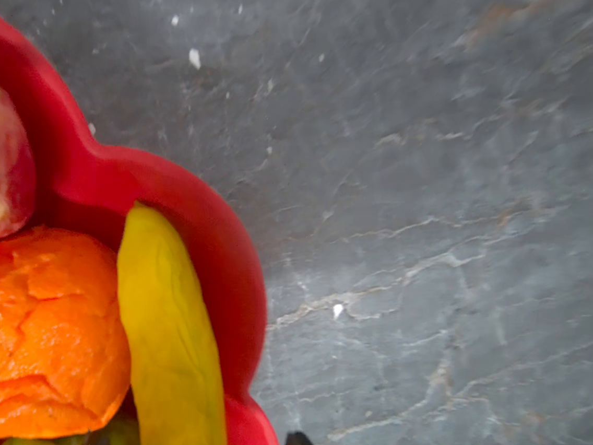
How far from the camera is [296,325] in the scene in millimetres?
177

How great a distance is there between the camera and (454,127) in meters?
0.195

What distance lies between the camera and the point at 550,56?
209 mm

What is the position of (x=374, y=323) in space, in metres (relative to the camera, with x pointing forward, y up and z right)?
(0.194, -0.049, 0.037)

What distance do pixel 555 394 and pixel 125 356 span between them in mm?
257

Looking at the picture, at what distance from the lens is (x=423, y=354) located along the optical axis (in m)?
0.209

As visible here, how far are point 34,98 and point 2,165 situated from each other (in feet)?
0.073

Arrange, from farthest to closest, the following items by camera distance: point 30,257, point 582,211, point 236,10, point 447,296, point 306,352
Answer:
1. point 582,211
2. point 447,296
3. point 306,352
4. point 236,10
5. point 30,257

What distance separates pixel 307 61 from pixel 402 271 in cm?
10.6

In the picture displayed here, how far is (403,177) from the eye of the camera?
0.617 feet

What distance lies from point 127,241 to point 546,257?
22.3 cm

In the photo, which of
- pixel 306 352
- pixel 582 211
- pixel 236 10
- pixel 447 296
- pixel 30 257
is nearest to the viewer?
pixel 30 257

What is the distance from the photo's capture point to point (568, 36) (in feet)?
0.693

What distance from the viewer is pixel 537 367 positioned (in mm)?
242

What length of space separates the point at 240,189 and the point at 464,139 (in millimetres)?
112

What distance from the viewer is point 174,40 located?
5.38 inches

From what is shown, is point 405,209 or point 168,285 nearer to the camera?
point 168,285

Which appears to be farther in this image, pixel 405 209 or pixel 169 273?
pixel 405 209

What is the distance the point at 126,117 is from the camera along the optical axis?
0.434 feet

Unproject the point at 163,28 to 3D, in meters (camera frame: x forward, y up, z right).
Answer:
(0.135, 0.072, -0.053)

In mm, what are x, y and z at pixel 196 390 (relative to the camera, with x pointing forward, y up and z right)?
(87, -42, -27)

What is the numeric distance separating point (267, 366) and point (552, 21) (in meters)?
0.201

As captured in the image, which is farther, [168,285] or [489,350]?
[489,350]
